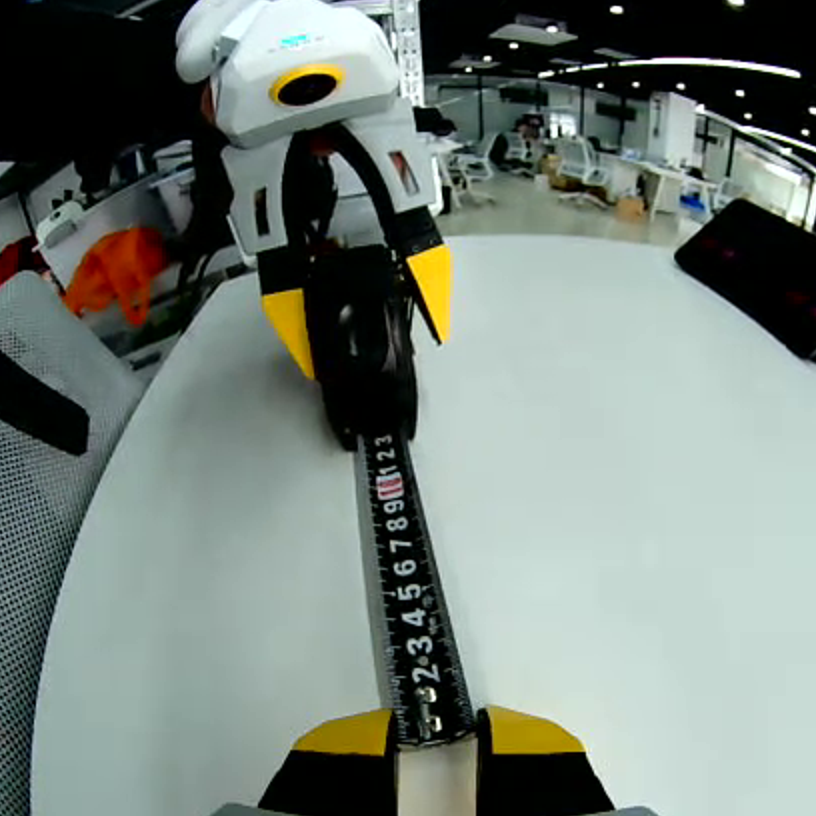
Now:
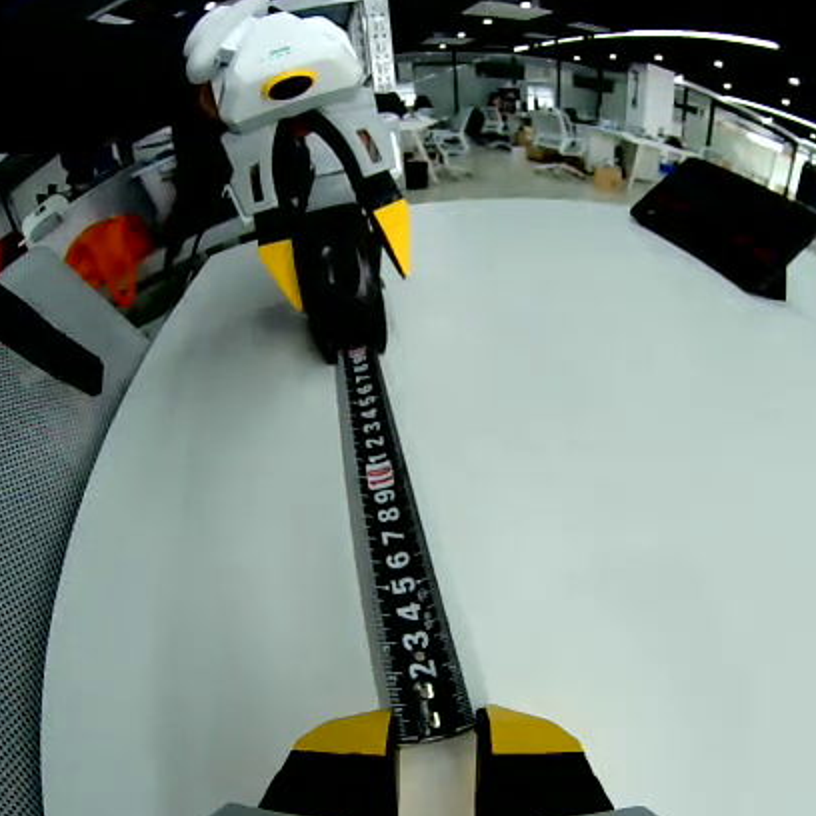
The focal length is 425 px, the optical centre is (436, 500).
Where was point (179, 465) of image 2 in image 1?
[167, 562]
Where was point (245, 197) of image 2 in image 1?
[247, 229]
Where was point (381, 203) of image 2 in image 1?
[416, 248]
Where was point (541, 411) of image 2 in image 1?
[597, 531]
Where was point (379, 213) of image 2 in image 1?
[413, 260]
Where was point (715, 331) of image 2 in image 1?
[774, 412]
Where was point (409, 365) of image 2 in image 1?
[440, 456]
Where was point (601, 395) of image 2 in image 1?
[663, 507]
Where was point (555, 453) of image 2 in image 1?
[612, 591]
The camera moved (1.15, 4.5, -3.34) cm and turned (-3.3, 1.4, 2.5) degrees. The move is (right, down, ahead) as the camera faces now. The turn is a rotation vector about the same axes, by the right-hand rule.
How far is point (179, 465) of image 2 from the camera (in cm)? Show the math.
Same point in image 1: (167, 562)
Lens distortion: too large to triangulate
Estimated depth ≈ 20.3 cm
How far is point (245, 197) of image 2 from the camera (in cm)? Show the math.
Same point in image 1: (247, 229)
Lens distortion: too large to triangulate
Estimated depth ≈ 20.9 cm
